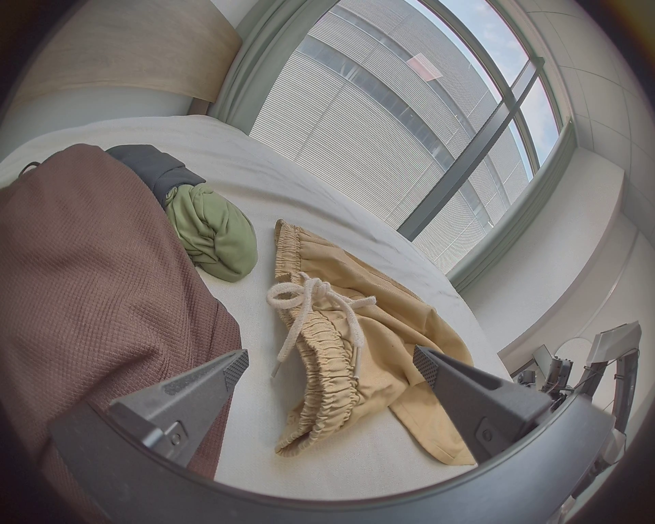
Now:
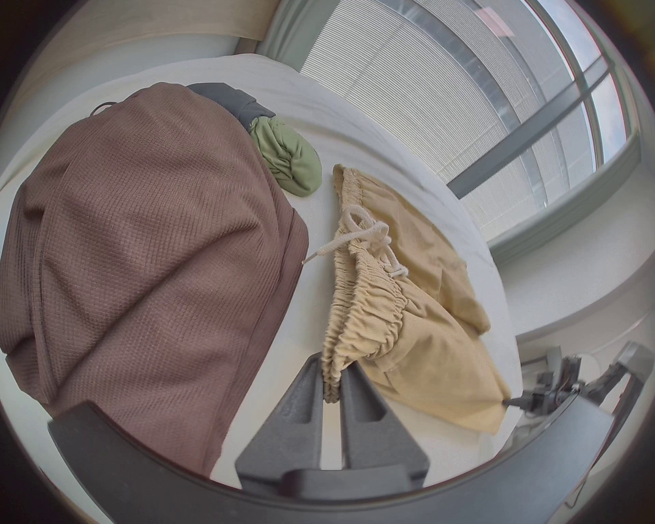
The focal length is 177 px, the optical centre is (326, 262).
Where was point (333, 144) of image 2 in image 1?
[275, 209]
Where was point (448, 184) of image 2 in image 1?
[398, 229]
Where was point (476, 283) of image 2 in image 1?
[449, 324]
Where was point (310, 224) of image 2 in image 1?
[243, 318]
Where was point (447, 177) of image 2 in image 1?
[396, 222]
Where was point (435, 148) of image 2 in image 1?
[381, 198]
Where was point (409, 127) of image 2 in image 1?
[355, 182]
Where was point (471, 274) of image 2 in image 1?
[442, 317]
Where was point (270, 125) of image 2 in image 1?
[191, 195]
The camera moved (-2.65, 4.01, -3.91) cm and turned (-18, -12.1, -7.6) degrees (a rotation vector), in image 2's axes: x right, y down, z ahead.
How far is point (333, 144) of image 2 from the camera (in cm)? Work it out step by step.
Same point in image 1: (275, 209)
Lens distortion: too large to triangulate
Estimated depth: about 33.1 cm
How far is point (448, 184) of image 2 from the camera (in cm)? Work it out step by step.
Same point in image 1: (398, 229)
Lens distortion: too large to triangulate
Estimated depth: about 115.4 cm
